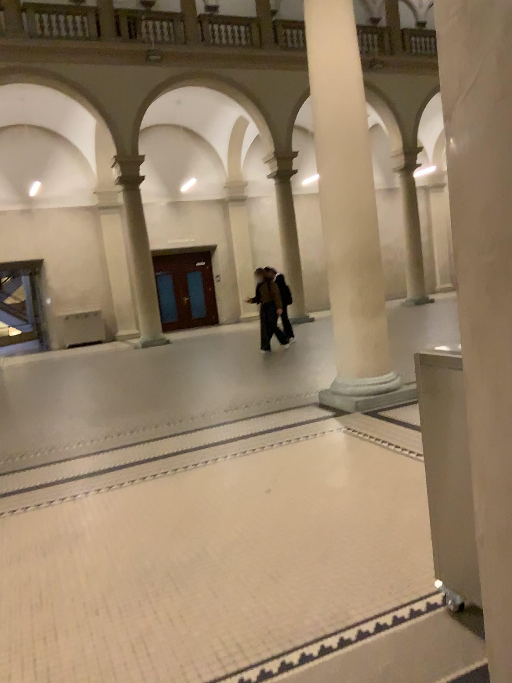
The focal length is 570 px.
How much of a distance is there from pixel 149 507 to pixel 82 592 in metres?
0.99

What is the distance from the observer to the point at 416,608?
2203mm

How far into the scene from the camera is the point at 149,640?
87.4 inches

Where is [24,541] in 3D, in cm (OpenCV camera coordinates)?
(-134, 121, 331)

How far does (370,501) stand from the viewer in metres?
3.31

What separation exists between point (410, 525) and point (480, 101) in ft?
7.62

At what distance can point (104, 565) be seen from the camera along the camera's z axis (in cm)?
289

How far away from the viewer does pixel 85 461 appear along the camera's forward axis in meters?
4.67

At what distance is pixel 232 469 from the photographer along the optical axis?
4168 millimetres

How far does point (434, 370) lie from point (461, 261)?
579 mm

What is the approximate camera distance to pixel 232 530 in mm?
3135

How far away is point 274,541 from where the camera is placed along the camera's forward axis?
9.67 ft

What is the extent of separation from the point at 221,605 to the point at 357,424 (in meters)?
2.75

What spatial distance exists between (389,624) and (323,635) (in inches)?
10.0

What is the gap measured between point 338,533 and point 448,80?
7.60ft

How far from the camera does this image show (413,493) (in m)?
3.34

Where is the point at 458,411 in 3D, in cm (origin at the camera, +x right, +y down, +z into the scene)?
(53, 20, 147)

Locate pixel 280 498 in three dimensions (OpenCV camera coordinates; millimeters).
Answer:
(156, 1021, 3514)
